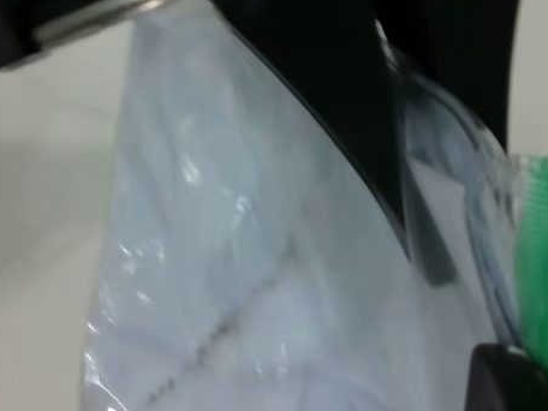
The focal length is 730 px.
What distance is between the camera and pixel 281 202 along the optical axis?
0.34m

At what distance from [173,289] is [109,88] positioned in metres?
0.15

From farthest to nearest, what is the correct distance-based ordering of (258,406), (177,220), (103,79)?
1. (103,79)
2. (177,220)
3. (258,406)

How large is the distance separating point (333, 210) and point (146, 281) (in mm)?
95

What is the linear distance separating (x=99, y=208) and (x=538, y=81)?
0.23m

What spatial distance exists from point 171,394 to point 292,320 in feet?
0.20

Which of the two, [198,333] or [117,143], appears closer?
[198,333]

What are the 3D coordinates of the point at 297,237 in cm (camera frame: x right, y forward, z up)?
(1.1, 32.8, -1.4)

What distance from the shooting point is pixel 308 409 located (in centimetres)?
28.8

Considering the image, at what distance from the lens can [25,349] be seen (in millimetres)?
353

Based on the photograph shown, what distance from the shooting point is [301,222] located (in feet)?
1.08

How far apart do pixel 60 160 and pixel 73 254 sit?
6.5cm

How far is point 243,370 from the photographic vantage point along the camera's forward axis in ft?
1.00

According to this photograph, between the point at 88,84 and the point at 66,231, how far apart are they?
101 mm

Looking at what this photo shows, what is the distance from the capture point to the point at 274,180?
13.56 inches

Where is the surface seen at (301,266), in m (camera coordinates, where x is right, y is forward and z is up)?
(0.012, 0.321, -0.027)

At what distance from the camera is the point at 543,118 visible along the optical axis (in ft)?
1.11

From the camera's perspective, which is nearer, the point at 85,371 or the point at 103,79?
the point at 85,371

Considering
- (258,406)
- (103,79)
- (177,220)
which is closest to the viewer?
(258,406)

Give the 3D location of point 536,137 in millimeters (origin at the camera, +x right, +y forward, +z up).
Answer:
(117, 335, 30)

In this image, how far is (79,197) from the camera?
39.3 centimetres

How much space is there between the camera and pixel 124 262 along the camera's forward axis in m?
0.35
